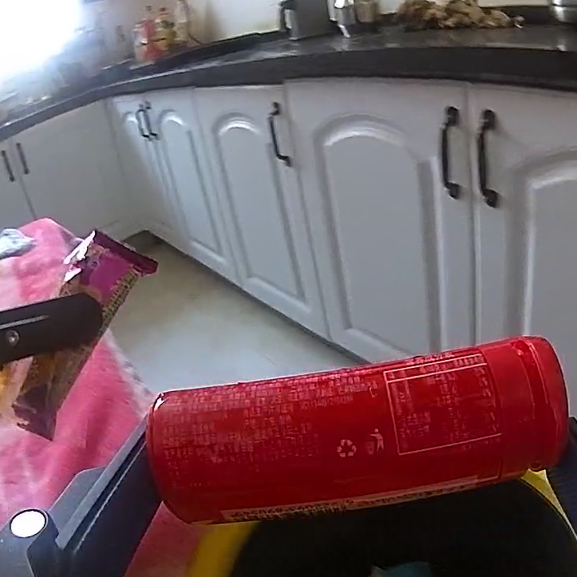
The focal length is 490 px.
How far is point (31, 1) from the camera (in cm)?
158.5
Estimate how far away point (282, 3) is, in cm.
124.8
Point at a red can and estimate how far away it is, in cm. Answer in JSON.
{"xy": [398, 430], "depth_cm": 9.5}
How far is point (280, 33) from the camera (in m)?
1.50
